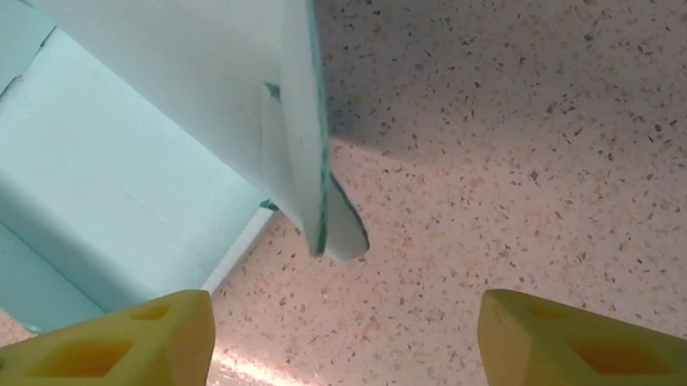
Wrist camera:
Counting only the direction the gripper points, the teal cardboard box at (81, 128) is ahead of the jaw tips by 13.8 centimetres.
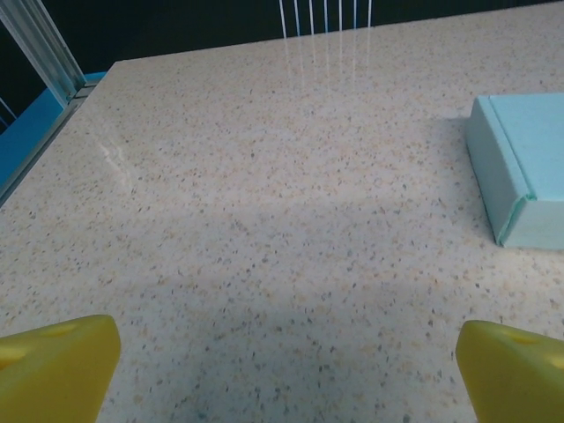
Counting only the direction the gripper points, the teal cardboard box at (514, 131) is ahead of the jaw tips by 14.2 centimetres.
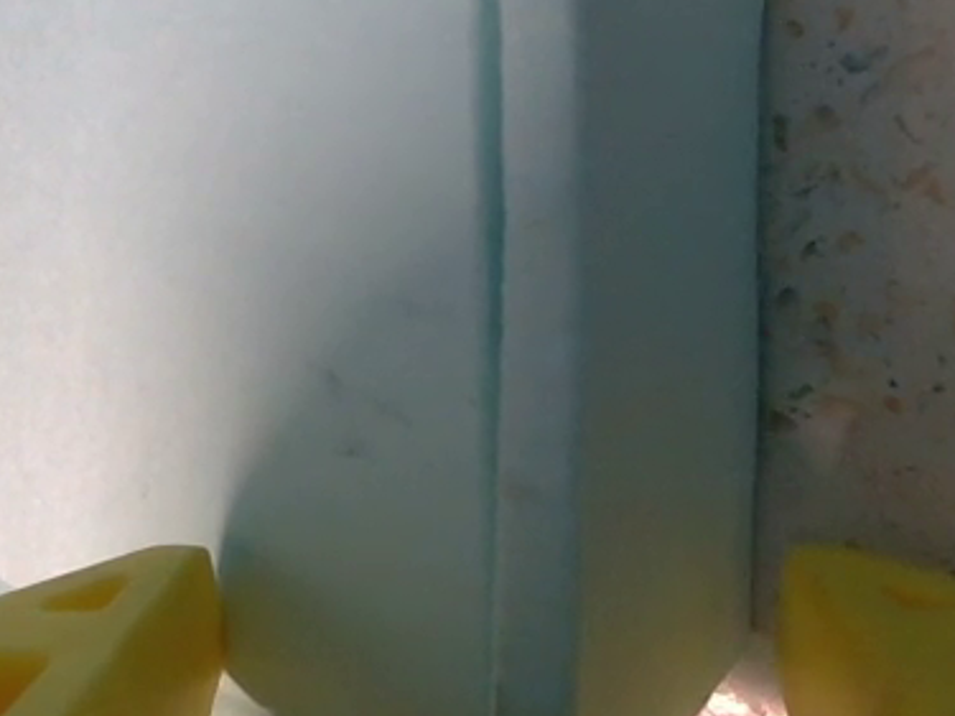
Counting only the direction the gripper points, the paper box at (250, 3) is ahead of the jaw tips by 2.0 centimetres.
